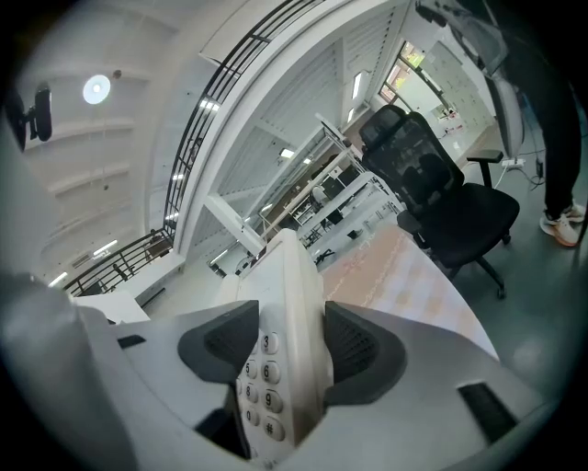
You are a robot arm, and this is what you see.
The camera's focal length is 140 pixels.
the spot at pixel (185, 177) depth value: 2.54m
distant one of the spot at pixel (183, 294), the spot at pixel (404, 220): The spot at pixel (183, 294)
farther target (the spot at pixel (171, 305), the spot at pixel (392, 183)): The spot at pixel (171, 305)
